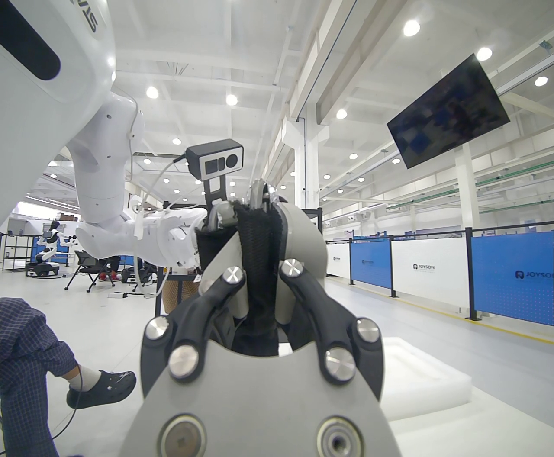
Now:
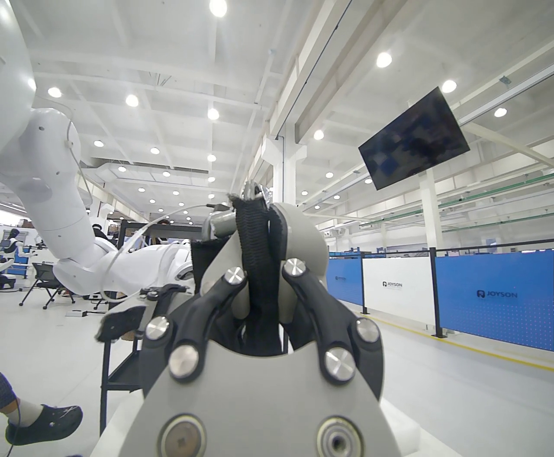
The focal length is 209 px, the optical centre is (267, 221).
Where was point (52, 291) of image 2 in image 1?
[93, 276]
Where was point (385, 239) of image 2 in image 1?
[415, 222]
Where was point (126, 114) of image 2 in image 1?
[147, 106]
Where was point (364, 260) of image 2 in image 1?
[393, 243]
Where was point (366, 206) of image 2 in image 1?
[394, 187]
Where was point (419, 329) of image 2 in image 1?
[452, 311]
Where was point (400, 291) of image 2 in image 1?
[431, 274]
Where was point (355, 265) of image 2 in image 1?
[383, 248]
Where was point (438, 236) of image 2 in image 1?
[475, 217]
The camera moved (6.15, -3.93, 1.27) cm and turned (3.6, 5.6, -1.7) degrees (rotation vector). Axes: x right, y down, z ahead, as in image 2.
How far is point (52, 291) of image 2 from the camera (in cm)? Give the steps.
Match in image 1: (93, 276)
Lens distortion: too large to triangulate
Estimated depth ≈ 353.1 cm
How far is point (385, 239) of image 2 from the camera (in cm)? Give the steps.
Match in image 1: (415, 222)
Lens distortion: too large to triangulate
Estimated depth ≈ 509.3 cm
